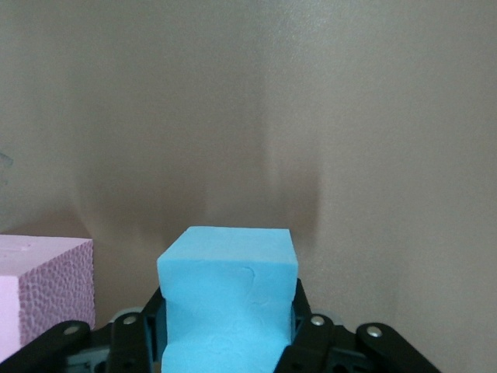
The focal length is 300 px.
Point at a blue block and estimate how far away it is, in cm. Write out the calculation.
Position in the image: (228, 279)
Edges: (166, 299), (292, 299)
Size in the image = 292 − 166 = 126 px
True size ≈ 5.4 cm
Distance from the camera = focal length × true size ÷ size in the image = 300 × 5.4 ÷ 126 = 12.9 cm
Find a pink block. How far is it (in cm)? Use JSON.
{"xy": [47, 291], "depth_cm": 14.8}
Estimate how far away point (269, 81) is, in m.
0.17
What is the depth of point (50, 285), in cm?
15.0
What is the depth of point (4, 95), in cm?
17.8
